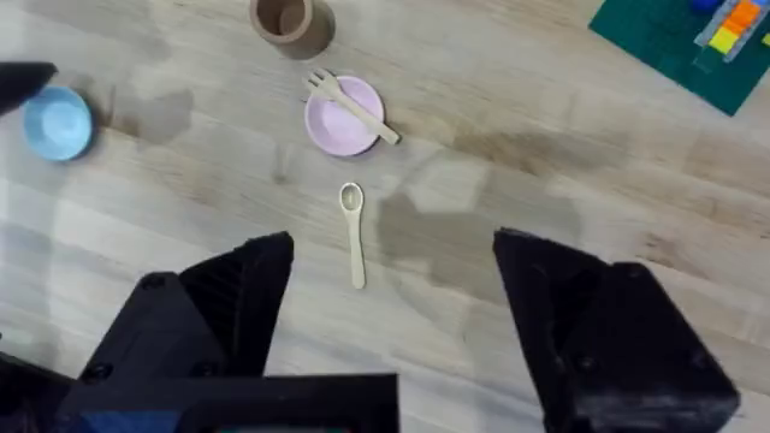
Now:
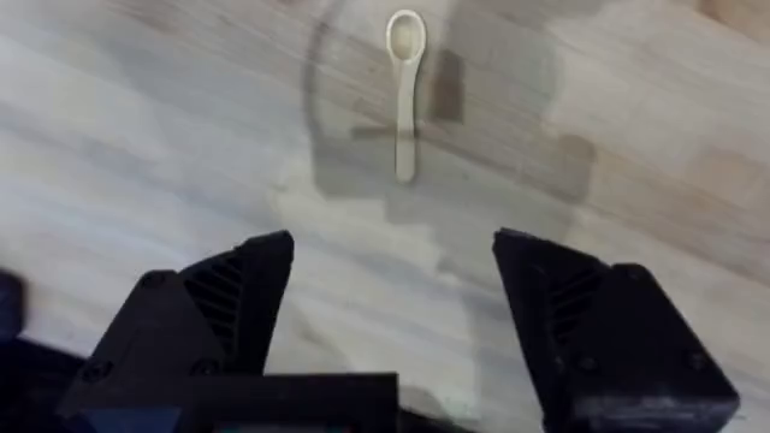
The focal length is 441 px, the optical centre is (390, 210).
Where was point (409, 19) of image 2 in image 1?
[352, 187]
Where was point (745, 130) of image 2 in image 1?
[574, 236]
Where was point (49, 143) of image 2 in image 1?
[129, 281]
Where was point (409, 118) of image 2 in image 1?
[357, 245]
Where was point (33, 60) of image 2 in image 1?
[130, 229]
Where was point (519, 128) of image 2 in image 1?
[429, 246]
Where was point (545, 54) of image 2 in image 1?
[436, 200]
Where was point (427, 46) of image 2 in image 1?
[365, 201]
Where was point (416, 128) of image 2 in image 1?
[363, 251]
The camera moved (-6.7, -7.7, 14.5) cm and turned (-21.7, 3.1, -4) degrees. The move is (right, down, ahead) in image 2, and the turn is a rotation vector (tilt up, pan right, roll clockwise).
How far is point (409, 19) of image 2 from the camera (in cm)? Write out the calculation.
Same point in image 1: (352, 187)
Lens distortion: small
Corrected for the turn = (352, 187) rotated by (21.7, -3.1, 4) degrees = (331, 3)
Disparity in x = 331 - 409 = -78 px
Pixels from centre = 331 - 390 = -59 px
Depth = (focal length · move right - pixels from centre · move ahead) / disparity = (441 · (-6.7) - (-59) · 14.5) / (-78) = (-2954.7 - (-855.5)) / (-78) = -2099.2 / (-78) = 26.9 cm
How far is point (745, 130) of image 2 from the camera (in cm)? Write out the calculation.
Same point in image 1: (574, 236)
Lens distortion: small
Corrected for the turn = (574, 236) rotated by (21.7, -3.1, 4) degrees = (558, 78)
Disparity in x = 558 - 745 = -187 px
Pixels from centre = 558 - 390 = 168 px
Depth = (focal length · move right - pixels from centre · move ahead) / disparity = (441 · (-6.7) - 168 · 14.5) / (-187) = (-2954.7 - 2436) / (-187) = -5390.7 / (-187) = 28.8 cm
